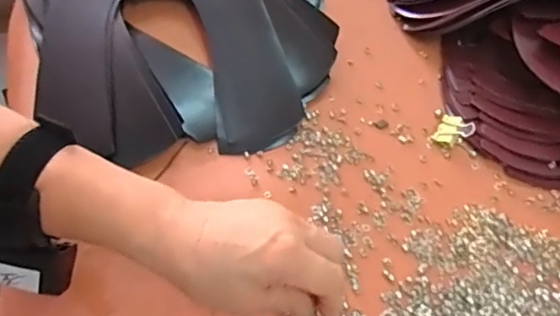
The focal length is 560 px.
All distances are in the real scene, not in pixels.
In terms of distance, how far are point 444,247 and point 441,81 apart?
0.512 ft

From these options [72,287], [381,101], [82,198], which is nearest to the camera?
[82,198]

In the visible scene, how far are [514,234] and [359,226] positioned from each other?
0.116m

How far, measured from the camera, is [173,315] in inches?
15.21

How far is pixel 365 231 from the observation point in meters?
0.426

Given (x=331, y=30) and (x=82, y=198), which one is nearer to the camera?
(x=82, y=198)

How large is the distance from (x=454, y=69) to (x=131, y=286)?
0.322 m

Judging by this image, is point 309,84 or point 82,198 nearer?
point 82,198

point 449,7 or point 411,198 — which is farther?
point 449,7

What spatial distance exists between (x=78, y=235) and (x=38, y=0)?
11.50 inches

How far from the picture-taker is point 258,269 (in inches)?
12.45

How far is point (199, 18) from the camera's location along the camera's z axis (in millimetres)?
540

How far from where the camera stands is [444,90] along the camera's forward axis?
0.491 meters

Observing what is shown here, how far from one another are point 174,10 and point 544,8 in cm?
33.0

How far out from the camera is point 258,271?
31.7 cm

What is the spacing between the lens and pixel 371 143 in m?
0.470

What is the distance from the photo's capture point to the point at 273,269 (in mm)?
320

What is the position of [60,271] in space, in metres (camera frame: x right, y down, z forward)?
(-0.139, 0.071, 0.357)

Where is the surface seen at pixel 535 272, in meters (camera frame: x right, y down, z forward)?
(0.183, 0.082, 0.410)

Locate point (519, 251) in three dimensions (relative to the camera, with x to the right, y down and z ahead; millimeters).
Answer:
(175, 68, 417)

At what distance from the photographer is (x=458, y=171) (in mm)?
454

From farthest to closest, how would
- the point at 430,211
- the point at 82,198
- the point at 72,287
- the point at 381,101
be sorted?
the point at 381,101 → the point at 430,211 → the point at 72,287 → the point at 82,198

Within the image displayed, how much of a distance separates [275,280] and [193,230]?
0.055 m
